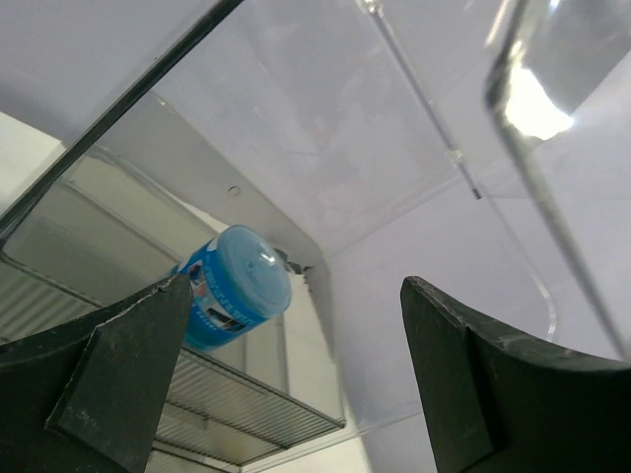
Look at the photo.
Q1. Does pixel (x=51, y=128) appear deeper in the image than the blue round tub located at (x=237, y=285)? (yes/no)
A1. Yes.

